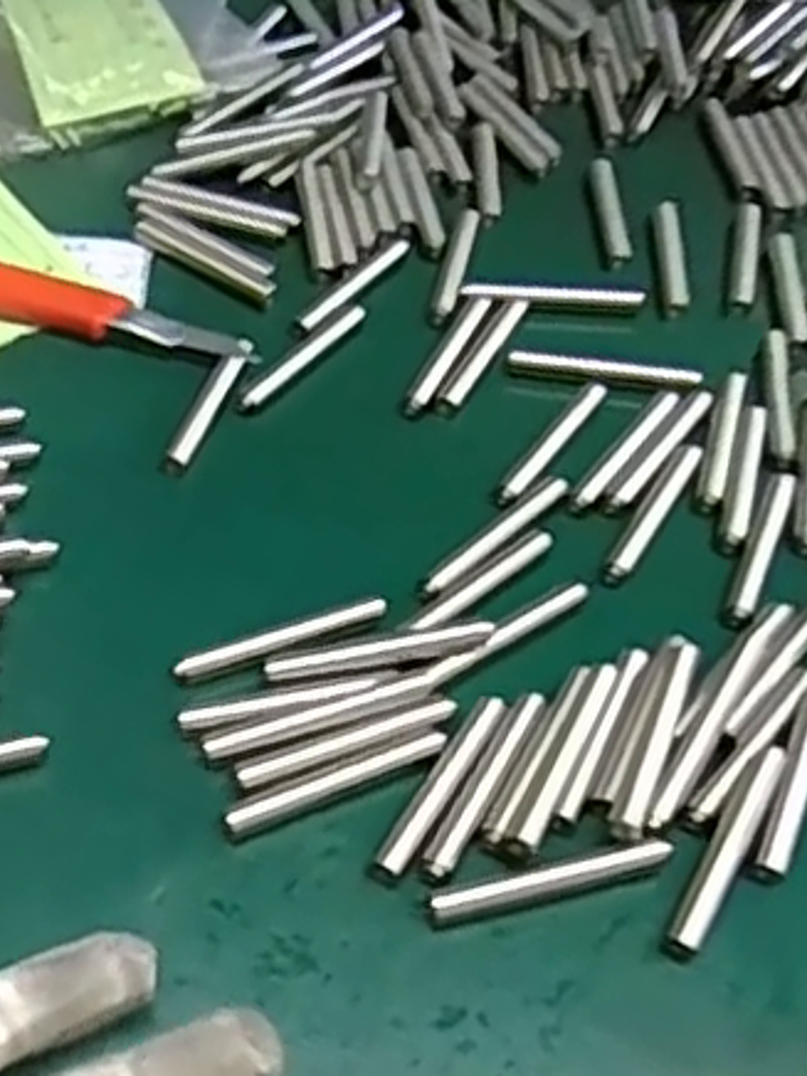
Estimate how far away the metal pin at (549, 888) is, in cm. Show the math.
Endpoints: (427, 914), (672, 852)
Actual size ≈ 5.7 cm
Apparent size = √((672 - 427)² + (914 - 852)²) = 253 px
Focal length ≈ 1460 px
Depth = focal length · actual size / apparent size = 1460 · 5.7 / 253 = 32.9 cm
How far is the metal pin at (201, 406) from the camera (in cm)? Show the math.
Endpoints: (235, 356), (172, 469)
Actual size ≈ 3.9 cm
Apparent size = √((235 - 172)² + (469 - 356)²) = 129 px
Depth = focal length · actual size / apparent size = 1460 · 3.9 / 129 = 44.1 cm
